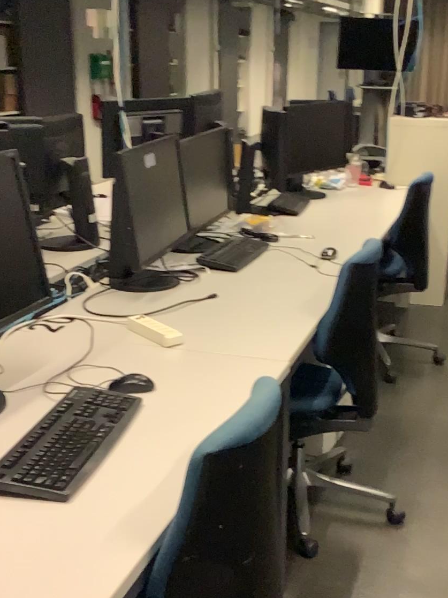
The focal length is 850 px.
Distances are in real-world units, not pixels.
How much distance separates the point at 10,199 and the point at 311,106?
3.07m

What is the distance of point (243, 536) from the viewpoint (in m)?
1.45

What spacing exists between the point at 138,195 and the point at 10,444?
1.43 m

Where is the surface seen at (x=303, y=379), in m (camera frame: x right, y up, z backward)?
(0.24, -0.25, -2.59)

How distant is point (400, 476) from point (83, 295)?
1335 mm

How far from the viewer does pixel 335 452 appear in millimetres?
3117

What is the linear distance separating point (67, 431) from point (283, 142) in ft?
9.91

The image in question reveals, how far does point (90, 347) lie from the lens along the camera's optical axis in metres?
2.28

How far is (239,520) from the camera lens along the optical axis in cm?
143

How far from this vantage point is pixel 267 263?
3188 millimetres

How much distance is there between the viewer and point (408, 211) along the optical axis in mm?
4214

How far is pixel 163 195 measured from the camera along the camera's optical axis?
3052 millimetres

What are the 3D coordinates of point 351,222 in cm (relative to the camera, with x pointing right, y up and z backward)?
(57, 34, -381)

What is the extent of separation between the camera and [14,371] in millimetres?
2105

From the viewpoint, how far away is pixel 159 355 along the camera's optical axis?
2240mm

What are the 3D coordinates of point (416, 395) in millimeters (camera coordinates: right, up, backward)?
(880, -443, -3840)
